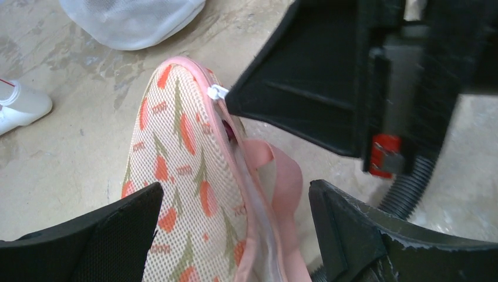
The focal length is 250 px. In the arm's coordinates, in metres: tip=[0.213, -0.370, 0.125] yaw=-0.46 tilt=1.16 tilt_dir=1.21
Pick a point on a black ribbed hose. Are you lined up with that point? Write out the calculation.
Black ribbed hose: at (403, 196)
Spot straight below the gripper: (242, 187)
Error right in the picture ≈ 0.119 m
Error up in the picture ≈ 0.002 m
Picture right, in the arm's axes = (cos(yaw), sin(yaw)) = (cos(-0.46), sin(-0.46)) = (0.896, -0.444)
Picture up, in the arm's axes = (-sin(yaw), cos(yaw)) = (0.444, 0.896)
Move = error right × picture right + error up × picture up = 0.119 × (0.896, -0.444) + 0.002 × (0.444, 0.896) = (0.108, -0.051) m
New position = tip + move = (0.213, -0.370) + (0.108, -0.051) = (0.321, -0.421) m
Distance to move = √(0.108² + (-0.051)²) = 0.119 m
Lined up (within 0.02 m)? 0.119 ≥ 0.02, so no
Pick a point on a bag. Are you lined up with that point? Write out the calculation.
Bag: at (130, 26)
Spot straight below the gripper: (242, 187)
Error right in the picture ≈ -0.138 m
Error up in the picture ≈ 0.183 m
Picture right, in the arm's axes = (cos(yaw), sin(yaw)) = (cos(-0.46), sin(-0.46)) = (0.896, -0.444)
Picture up, in the arm's axes = (-sin(yaw), cos(yaw)) = (0.444, 0.896)
Move = error right × picture right + error up × picture up = -0.138 × (0.896, -0.444) + 0.183 × (0.444, 0.896) = (-0.042, 0.225) m
New position = tip + move = (0.213, -0.370) + (-0.042, 0.225) = (0.171, -0.145) m
Distance to move = √((-0.042)² + 0.225²) = 0.229 m
Lined up (within 0.02 m)? 0.229 ≥ 0.02, so no
